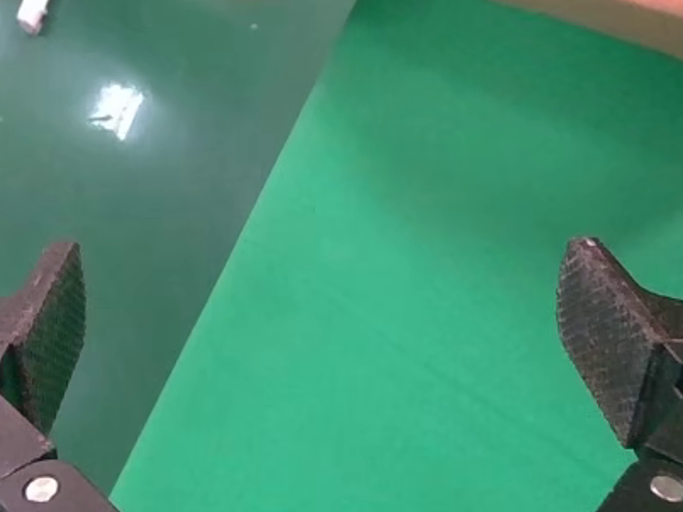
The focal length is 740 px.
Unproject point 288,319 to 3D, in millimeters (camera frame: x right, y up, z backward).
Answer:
(-27, -31, -366)

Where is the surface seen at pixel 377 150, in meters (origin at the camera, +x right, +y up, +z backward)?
(0.016, 0.050, -0.346)

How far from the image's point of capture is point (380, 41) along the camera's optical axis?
348 millimetres

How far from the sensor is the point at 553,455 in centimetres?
29.7

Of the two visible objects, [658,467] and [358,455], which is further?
[358,455]

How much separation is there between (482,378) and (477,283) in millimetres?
39

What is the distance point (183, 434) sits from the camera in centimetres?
39.6

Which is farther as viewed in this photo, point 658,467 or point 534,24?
point 534,24

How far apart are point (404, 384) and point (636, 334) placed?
0.21 metres

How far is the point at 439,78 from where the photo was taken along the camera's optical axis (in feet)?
1.09

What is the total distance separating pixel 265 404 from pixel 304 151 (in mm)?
128

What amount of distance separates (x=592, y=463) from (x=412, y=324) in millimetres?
89

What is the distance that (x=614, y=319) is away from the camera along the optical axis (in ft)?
0.45

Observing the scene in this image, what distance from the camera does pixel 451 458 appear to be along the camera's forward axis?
0.32 metres

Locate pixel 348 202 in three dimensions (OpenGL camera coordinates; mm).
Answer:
(2, 26, -352)

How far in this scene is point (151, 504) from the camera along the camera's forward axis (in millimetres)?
405

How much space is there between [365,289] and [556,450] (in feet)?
0.35

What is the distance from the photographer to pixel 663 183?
0.28m

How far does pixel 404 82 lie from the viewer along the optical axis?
0.34 meters

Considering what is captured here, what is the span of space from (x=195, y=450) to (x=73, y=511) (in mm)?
323
